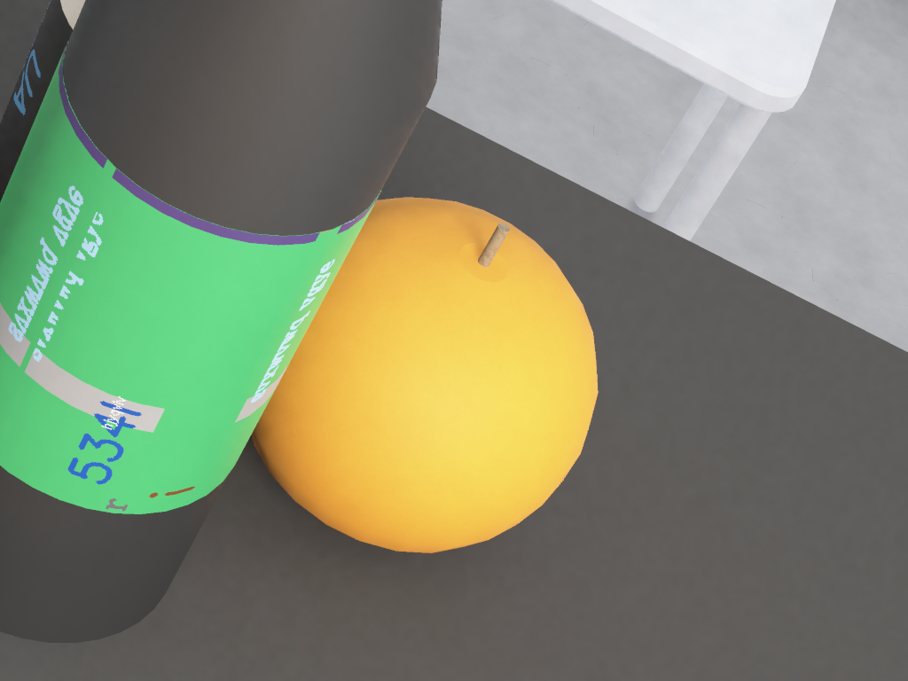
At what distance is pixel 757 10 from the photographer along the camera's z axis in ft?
8.802

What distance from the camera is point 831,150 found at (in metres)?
3.412

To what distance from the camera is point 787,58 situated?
264.9 centimetres

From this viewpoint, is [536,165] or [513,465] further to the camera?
[536,165]

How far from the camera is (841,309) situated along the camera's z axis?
3.215 metres

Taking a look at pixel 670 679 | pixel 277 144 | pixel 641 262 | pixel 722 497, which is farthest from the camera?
pixel 641 262

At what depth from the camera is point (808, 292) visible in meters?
3.212

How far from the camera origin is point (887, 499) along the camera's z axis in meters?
0.703

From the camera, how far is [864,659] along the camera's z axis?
2.174 ft

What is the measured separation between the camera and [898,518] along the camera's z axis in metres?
0.700

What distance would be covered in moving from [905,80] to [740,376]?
2.919m

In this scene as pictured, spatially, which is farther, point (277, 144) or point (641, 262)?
point (641, 262)

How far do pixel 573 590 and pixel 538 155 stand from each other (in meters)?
2.559

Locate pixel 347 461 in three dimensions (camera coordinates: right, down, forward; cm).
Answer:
(-2.1, 2.4, 58.6)

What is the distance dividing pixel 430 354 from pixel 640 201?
262.3cm

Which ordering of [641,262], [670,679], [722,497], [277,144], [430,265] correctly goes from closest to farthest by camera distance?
[277,144]
[430,265]
[670,679]
[722,497]
[641,262]

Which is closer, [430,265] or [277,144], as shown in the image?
[277,144]

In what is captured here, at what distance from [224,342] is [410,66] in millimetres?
62

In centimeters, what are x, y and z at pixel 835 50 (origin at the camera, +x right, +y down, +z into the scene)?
(45.6, -34.6, 355.8)

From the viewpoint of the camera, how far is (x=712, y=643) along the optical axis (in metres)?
0.647

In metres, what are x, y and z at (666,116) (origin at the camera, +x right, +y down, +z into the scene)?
(0.237, -0.250, 3.328)

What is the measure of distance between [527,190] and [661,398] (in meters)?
0.068

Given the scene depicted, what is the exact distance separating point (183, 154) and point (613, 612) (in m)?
0.193
